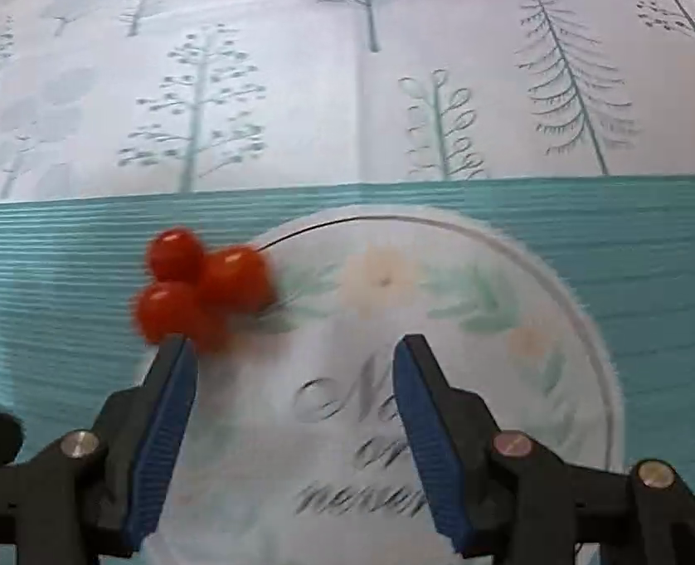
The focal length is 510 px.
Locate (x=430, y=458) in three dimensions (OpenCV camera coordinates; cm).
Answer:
(1.6, 3.5, 9.5)

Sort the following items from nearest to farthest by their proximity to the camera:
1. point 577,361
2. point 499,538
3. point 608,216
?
point 499,538 → point 577,361 → point 608,216

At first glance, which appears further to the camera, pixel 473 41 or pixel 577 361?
pixel 473 41

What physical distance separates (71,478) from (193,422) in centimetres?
13.4

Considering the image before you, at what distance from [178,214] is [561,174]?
0.606ft

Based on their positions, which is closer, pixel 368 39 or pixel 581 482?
pixel 581 482

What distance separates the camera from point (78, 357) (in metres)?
0.211

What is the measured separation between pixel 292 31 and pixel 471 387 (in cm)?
22.1

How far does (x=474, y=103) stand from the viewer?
0.240 m

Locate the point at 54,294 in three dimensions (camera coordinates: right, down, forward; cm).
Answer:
(-14.6, 1.0, 22.4)

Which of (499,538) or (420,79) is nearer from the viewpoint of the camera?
(499,538)

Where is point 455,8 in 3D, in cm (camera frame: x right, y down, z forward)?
(6.9, -16.1, 26.8)

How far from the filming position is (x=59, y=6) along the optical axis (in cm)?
32.4

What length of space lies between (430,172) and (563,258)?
7.3 cm

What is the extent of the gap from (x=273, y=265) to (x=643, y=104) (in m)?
0.212

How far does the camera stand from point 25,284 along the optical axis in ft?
0.749

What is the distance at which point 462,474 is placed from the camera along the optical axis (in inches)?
3.10

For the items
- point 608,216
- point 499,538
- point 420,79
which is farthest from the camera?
point 420,79

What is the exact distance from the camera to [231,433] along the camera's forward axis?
194 millimetres

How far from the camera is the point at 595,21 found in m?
0.255

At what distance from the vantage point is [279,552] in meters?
0.175

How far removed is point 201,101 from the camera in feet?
0.851

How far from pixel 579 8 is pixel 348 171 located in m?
0.189
